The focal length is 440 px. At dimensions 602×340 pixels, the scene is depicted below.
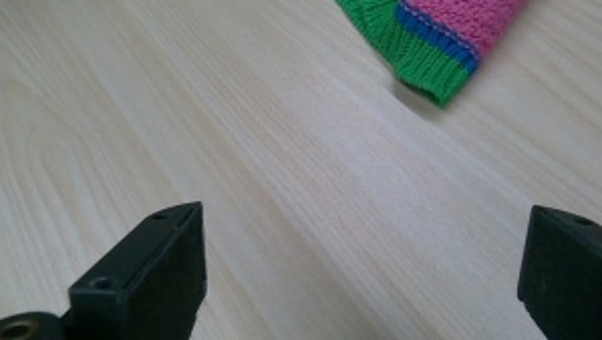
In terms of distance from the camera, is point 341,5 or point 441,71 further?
point 341,5

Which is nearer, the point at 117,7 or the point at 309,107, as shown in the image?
the point at 309,107

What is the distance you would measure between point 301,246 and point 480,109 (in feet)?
0.290

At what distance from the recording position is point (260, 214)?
164 mm

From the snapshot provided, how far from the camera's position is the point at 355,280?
0.480 ft

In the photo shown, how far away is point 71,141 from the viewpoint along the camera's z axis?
7.73 inches

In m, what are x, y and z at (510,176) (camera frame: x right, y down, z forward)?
(0.076, 0.002, 0.155)

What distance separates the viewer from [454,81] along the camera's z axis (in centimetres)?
17.0

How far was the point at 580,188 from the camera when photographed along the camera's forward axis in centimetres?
14.9

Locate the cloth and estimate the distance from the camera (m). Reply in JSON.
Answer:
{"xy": [441, 15], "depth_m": 0.168}

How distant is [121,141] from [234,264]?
0.258 feet

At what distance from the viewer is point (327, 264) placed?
150 millimetres

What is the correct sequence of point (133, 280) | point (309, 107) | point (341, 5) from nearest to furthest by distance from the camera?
point (133, 280) → point (309, 107) → point (341, 5)

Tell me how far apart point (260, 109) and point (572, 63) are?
129mm

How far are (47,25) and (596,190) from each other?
26.6 centimetres

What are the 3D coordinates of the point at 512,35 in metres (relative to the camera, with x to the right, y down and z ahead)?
(0.091, -0.058, 0.187)

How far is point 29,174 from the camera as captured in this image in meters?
0.191

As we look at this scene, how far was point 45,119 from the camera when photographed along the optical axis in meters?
0.205
